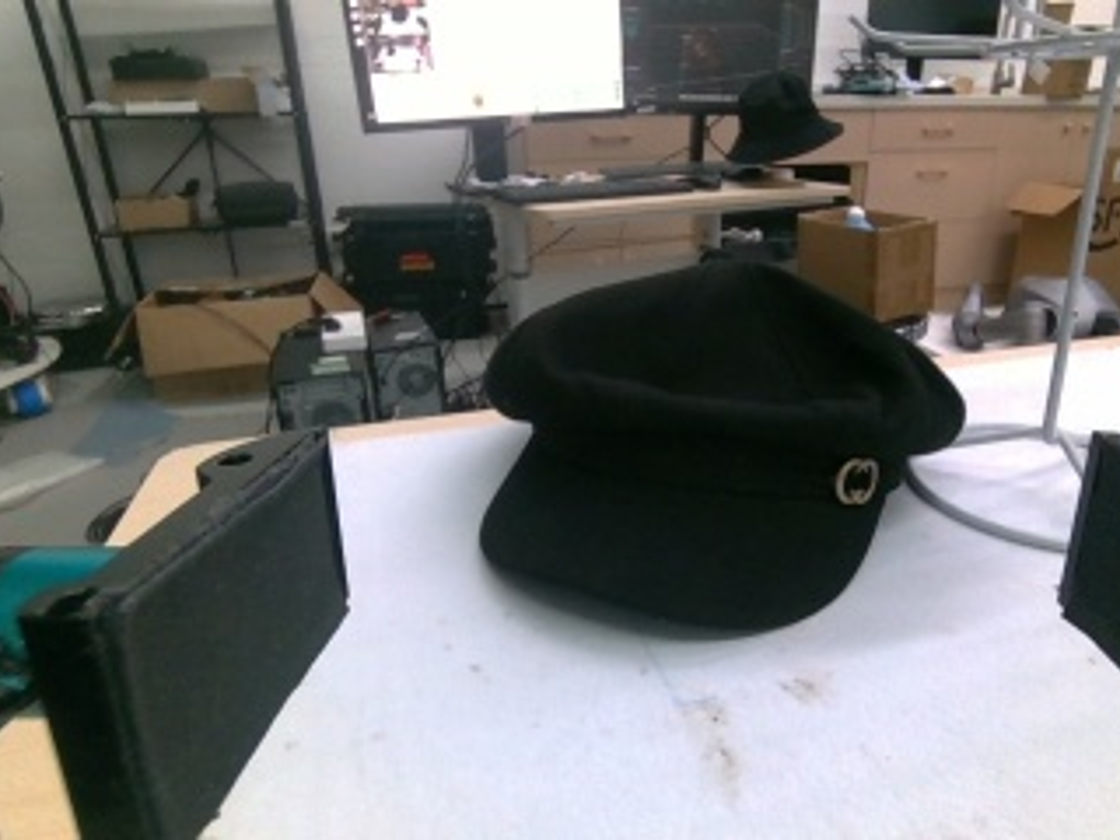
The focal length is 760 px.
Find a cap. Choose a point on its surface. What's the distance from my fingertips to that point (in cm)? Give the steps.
Where the fingertips would meet: pixel (691, 470), depth ~ 11.4 cm
Cap: pixel (719, 435), depth ~ 29.9 cm
Ahead = object depth - fingertip depth = 29.9 - 11.4 = 18.5 cm
Right of the fingertips ~ 2.7 cm
Down from the fingertips ~ -0.1 cm
Straight-line distance = sqrt(ahead**2 + right**2 + down**2) = sqrt(18.5**2 + 2.7**2 + (-0.1)**2) = 18.7 cm
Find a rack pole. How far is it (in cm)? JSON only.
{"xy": [1079, 246], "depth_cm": 34.3}
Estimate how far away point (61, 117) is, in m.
2.371
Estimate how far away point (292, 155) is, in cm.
290.3
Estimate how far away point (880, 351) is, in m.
0.334
